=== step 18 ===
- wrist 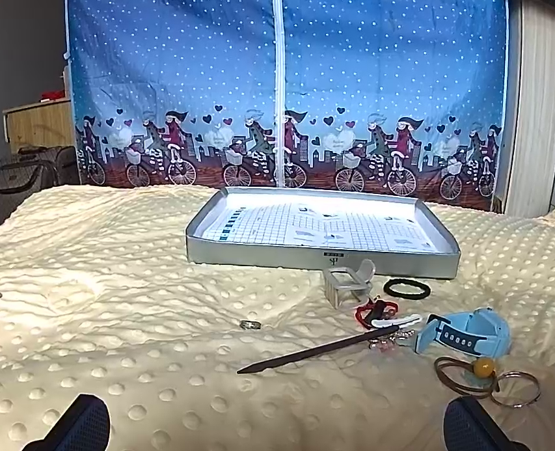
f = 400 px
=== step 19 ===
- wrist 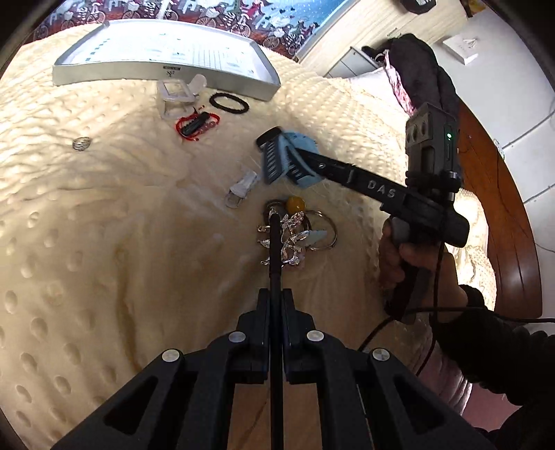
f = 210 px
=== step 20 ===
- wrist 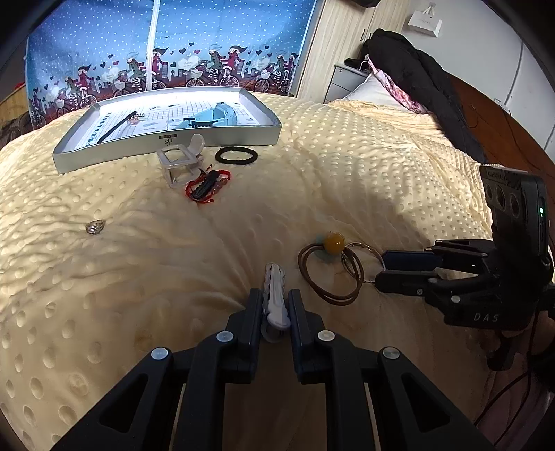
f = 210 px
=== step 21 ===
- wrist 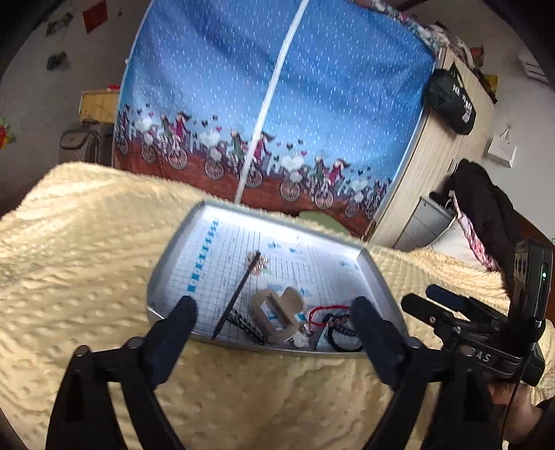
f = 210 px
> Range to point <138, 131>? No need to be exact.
791 millimetres
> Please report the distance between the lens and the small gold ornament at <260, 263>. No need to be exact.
328 millimetres
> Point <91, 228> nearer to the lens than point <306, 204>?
Yes
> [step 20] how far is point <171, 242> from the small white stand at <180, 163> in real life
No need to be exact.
94 millimetres
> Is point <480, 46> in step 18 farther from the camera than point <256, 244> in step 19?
Yes
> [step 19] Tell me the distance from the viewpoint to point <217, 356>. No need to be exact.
63 millimetres
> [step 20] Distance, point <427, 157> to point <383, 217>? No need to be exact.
330 millimetres
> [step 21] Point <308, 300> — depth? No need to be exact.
299 millimetres
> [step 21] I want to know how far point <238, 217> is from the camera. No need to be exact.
389 millimetres
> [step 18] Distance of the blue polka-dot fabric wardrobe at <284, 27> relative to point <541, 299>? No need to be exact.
1074 millimetres
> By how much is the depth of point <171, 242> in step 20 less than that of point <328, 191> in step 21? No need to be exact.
862 millimetres
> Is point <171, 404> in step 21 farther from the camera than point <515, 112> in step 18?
No
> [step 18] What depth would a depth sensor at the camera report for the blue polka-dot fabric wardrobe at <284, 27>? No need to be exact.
1161 millimetres
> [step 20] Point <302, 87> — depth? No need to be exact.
1064 millimetres
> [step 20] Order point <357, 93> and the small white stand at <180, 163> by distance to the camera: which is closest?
The small white stand at <180, 163>
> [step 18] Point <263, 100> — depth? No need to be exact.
1234 millimetres
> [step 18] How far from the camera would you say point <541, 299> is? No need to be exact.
418 millimetres
